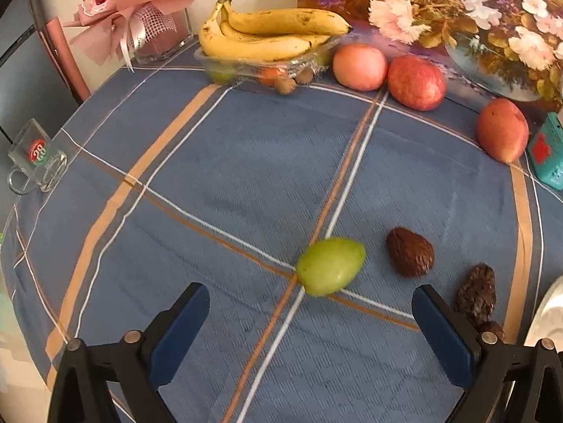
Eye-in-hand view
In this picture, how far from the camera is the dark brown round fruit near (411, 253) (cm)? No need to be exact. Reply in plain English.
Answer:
The estimated depth of the dark brown round fruit near (411, 253) from the camera is 16 centimetres.
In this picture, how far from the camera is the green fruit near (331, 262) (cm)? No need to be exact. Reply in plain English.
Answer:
The estimated depth of the green fruit near (331, 262) from the camera is 16 centimetres.
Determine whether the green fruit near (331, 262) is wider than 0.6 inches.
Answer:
yes
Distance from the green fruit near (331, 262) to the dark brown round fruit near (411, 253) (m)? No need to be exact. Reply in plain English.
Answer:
Measured in 3D, the distance from the dark brown round fruit near (411, 253) to the green fruit near (331, 262) is 0.06 metres.
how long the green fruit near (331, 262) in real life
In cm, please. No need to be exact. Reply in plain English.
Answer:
The estimate for the length of the green fruit near (331, 262) is 5 centimetres.
